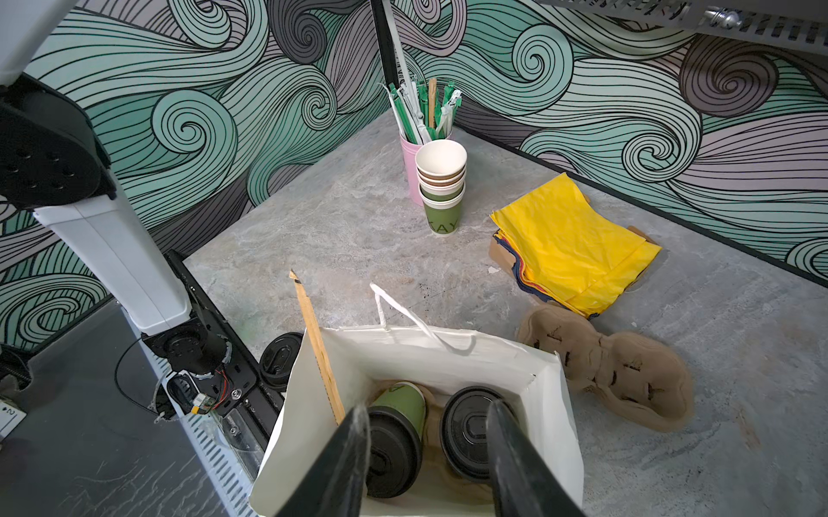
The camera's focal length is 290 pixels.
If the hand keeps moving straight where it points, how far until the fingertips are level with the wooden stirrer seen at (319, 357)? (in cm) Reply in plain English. 11.6 cm.
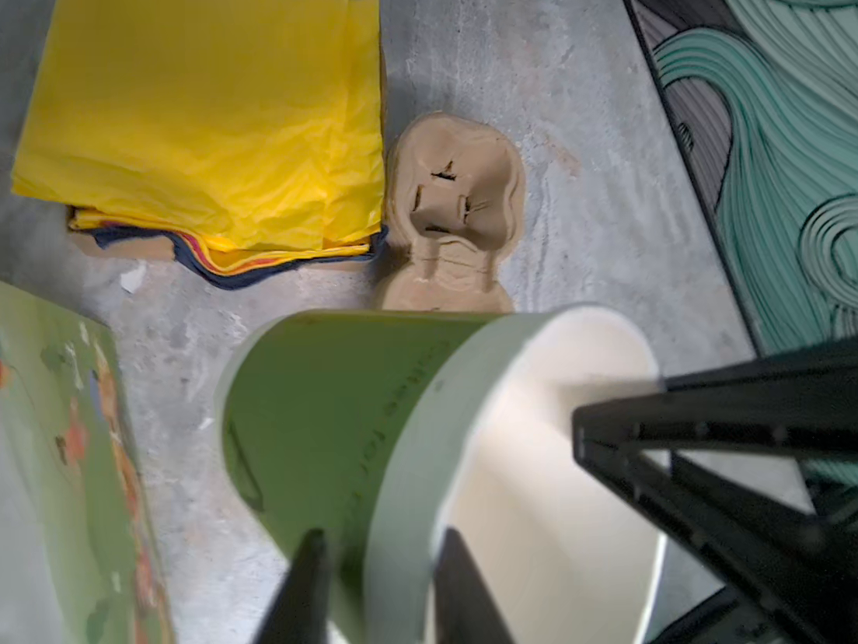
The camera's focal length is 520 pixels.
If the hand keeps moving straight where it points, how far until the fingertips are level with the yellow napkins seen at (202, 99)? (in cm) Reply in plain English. 32.3 cm.
